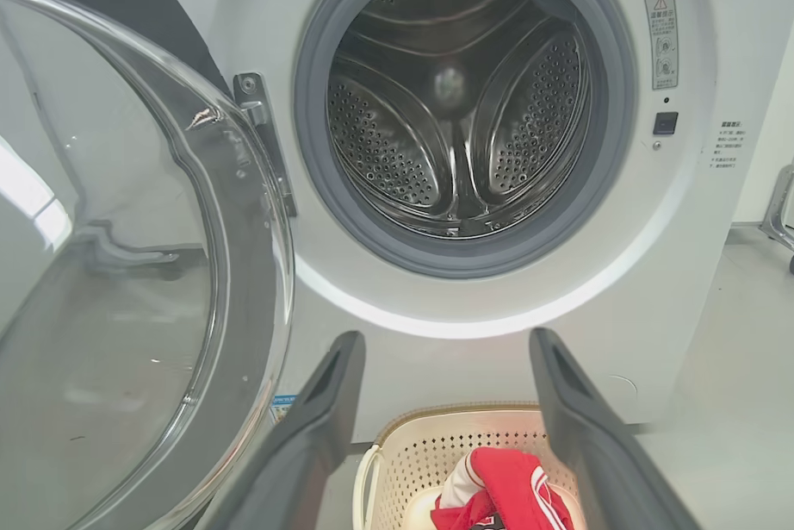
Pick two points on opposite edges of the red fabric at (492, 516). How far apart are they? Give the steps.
Actual span ≈ 15.0 cm
Edges: (431, 516), (570, 516)
Apparent span = 570 - 431 = 139 px
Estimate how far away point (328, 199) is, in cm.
40.3
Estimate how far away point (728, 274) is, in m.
0.950
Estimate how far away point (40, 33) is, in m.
0.171
